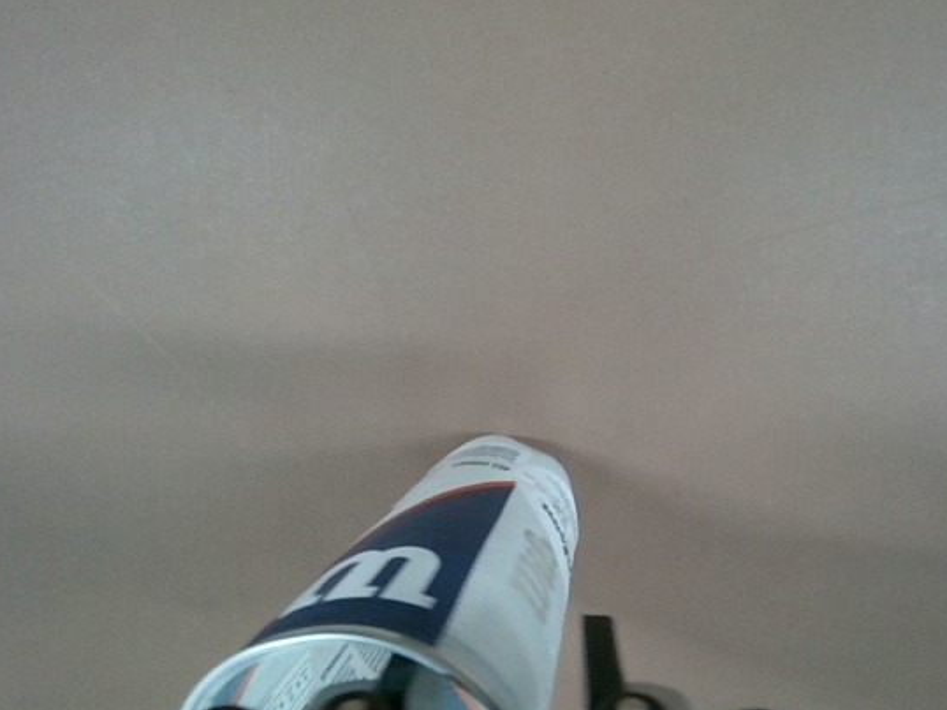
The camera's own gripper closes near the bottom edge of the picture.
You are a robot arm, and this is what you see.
Self-check: in my camera frame, up or down to aim at the can?
up

The can, left or right of the fingertips, and how much?
13 mm left

